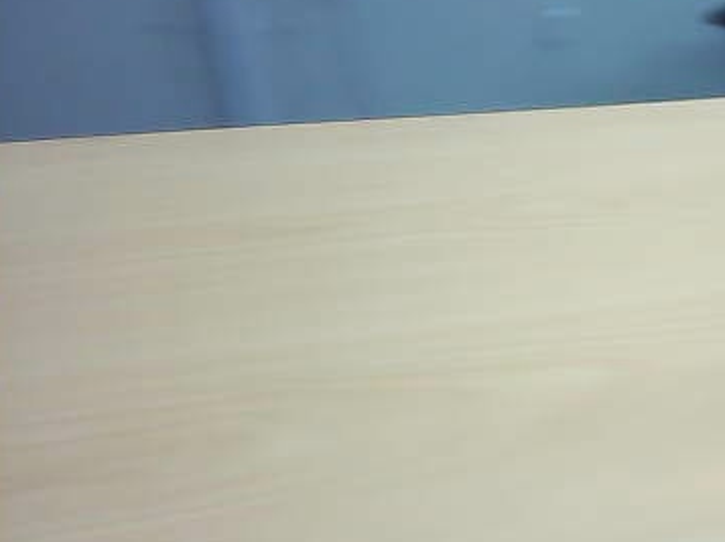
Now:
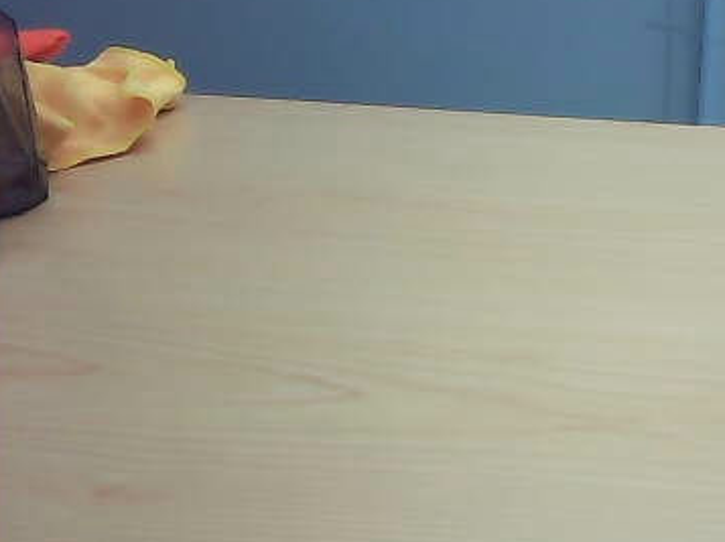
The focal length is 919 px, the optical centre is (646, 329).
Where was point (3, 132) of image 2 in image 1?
out of view
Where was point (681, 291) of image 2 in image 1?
[134, 317]
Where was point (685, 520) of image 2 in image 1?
out of view
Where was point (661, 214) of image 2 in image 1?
[113, 236]
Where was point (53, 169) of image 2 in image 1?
out of view
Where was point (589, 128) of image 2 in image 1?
[26, 152]
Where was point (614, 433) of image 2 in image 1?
[41, 493]
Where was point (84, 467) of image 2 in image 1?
out of view
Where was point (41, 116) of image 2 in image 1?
out of view
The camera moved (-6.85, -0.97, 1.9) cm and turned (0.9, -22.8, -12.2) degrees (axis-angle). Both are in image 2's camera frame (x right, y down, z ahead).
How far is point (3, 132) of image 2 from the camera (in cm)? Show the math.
Same point in image 1: out of view, so can't triangulate
Estimated depth ≈ 52.5 cm
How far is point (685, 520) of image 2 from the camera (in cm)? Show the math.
Same point in image 1: out of view, so can't triangulate
Estimated depth ≈ 33.4 cm
